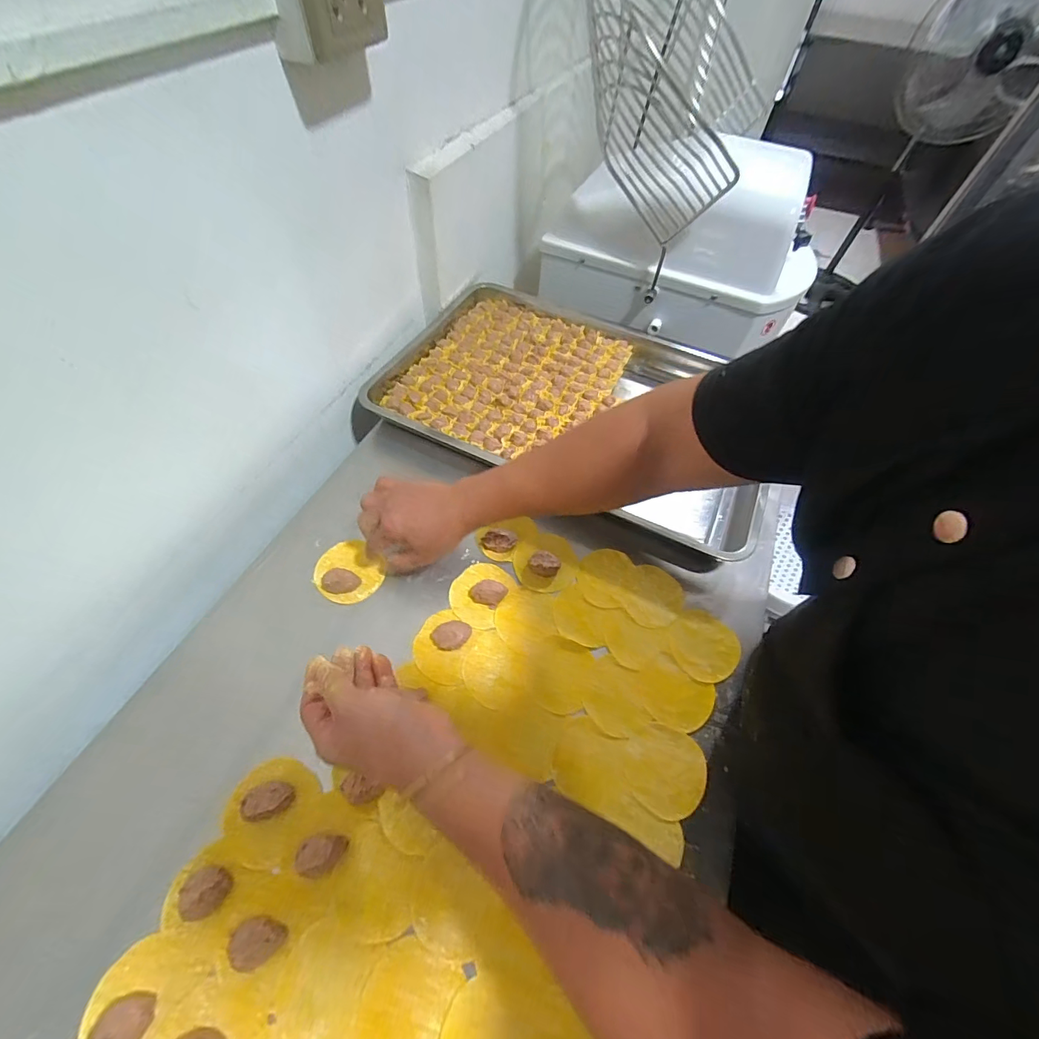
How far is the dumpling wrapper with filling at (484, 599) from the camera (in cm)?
53.8
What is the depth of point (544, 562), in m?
0.565
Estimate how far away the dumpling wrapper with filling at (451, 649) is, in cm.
50.3
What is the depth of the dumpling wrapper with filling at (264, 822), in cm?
40.9
